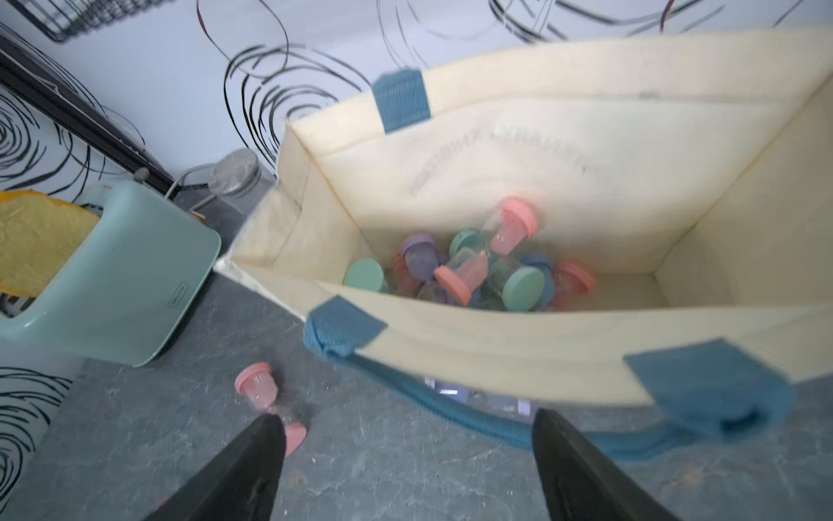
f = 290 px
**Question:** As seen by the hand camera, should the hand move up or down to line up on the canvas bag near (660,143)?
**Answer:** up

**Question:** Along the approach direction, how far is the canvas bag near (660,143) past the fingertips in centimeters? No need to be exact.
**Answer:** 14 cm

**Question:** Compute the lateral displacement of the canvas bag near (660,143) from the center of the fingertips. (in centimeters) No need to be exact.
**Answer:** right by 16 cm

